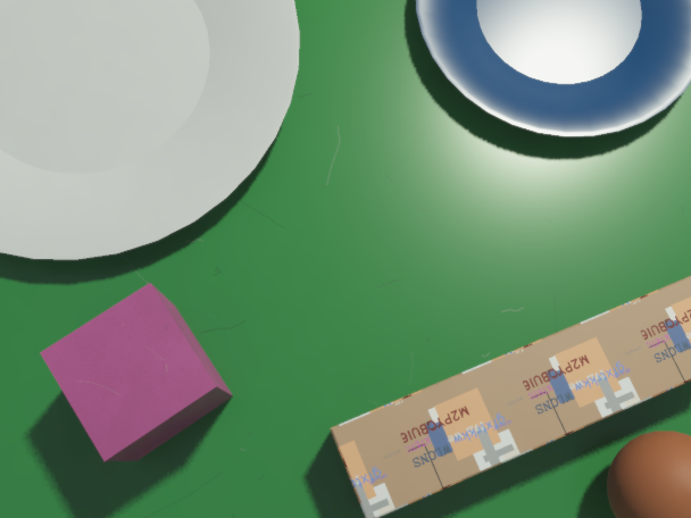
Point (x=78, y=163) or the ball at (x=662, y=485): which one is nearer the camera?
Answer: ball at (x=662, y=485)
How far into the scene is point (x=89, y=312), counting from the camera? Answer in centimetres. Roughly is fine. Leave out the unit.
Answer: 41
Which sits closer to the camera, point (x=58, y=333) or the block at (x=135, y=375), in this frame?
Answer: block at (x=135, y=375)
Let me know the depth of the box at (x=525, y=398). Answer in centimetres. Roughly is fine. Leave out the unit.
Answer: 36
